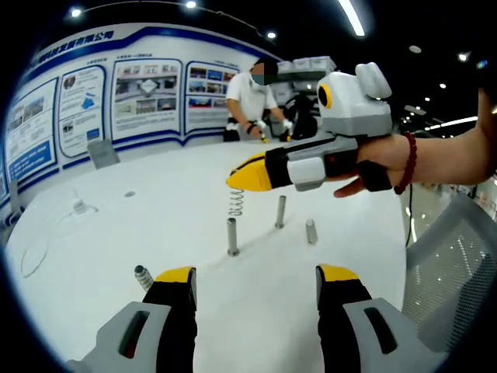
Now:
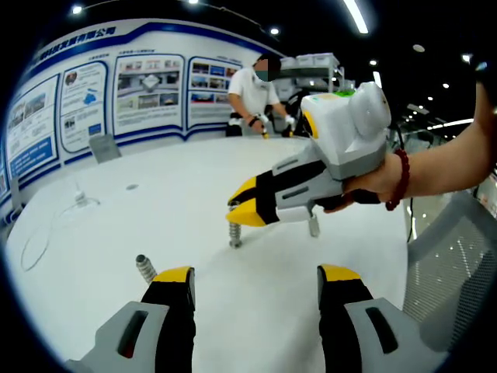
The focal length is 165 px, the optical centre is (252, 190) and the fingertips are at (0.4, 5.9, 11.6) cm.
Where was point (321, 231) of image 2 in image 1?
[318, 238]
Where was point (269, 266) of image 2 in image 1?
[266, 273]
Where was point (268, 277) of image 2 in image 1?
[266, 284]
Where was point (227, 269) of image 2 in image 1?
[225, 275]
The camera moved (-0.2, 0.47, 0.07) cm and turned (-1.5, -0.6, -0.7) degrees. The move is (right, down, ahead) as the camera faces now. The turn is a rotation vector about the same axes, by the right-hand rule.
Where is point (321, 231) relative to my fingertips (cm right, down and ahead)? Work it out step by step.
In image 1: (318, 238)
Lens distortion: small
With the camera's turn undone = (318, 238) rotated by (1.5, 0.6, 0.7) degrees = (319, 234)
Disparity in y = 234 - 231 = 3 px, too small to triangulate
Depth by eye ≈ 25.6 cm
Right of the camera ≈ 11.6 cm
Down from the camera ≈ 7.0 cm
Offset = (right, down, depth) - fingertips = (11.6, 7.0, 25.6) - (0.4, 5.9, 11.6) = (11.2, 1.1, 14.0) cm
Between the fingers? no
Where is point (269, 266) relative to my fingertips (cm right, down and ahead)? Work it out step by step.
In image 1: (266, 273)
Lens distortion: small
With the camera's turn undone = (266, 273) rotated by (1.5, 0.6, 0.7) degrees = (267, 268)
Disparity in x = 267 - 269 = -2 px, too small to triangulate
Depth by eye ≈ 19.3 cm
Right of the camera ≈ 2.1 cm
Down from the camera ≈ 9.6 cm
Offset = (right, down, depth) - fingertips = (2.1, 9.6, 19.3) - (0.4, 5.9, 11.6) = (1.7, 3.7, 7.7) cm
Between the fingers? no
